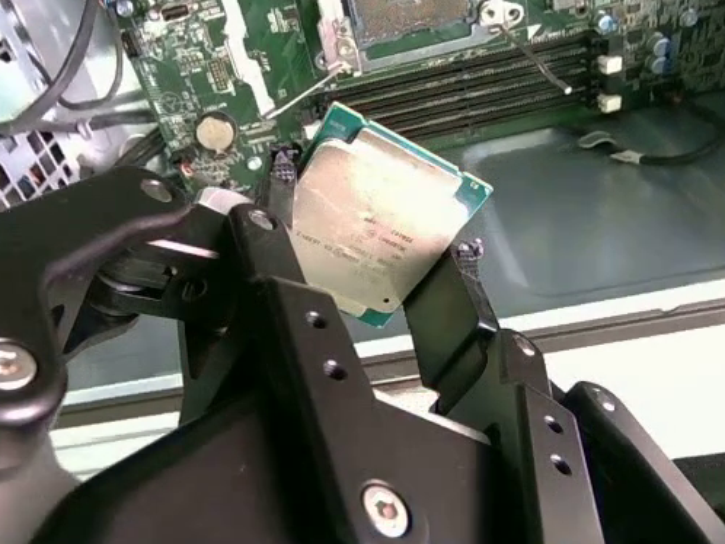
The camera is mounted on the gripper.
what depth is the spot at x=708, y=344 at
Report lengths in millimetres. 205 mm
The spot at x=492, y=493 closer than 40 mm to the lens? No
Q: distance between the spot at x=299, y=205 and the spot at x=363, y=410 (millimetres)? 76 mm
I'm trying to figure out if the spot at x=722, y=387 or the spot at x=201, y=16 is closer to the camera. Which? The spot at x=722, y=387
